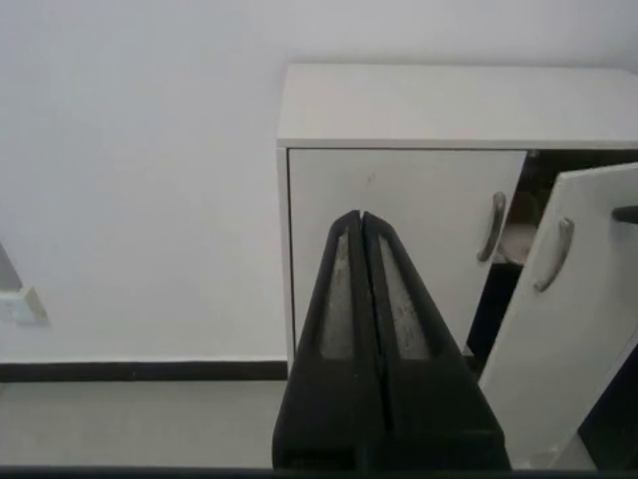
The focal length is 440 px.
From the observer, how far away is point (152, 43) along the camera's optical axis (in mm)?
560

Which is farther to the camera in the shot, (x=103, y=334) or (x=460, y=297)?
(x=103, y=334)

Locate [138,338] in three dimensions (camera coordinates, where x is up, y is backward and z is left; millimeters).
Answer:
(-198, -877, 359)

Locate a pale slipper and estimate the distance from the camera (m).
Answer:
(516, 242), 0.558 m

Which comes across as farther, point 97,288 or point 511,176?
point 97,288

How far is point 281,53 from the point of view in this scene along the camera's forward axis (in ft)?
1.875

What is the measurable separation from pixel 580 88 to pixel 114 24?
568 mm

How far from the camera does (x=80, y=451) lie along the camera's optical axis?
84.6cm

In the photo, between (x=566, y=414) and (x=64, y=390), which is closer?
(x=566, y=414)

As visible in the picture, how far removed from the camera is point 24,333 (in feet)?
2.823

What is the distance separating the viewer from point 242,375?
93.8 cm

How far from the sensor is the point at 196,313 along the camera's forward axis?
84.1 centimetres

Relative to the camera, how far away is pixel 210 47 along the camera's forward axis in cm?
56.5

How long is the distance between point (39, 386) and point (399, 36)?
0.979 m

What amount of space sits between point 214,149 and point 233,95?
8.6 cm

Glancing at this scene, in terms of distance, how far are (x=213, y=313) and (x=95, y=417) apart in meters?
0.340

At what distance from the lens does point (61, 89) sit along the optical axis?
1.935ft

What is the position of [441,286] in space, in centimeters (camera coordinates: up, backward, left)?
(-5.3, -48.8, -13.8)
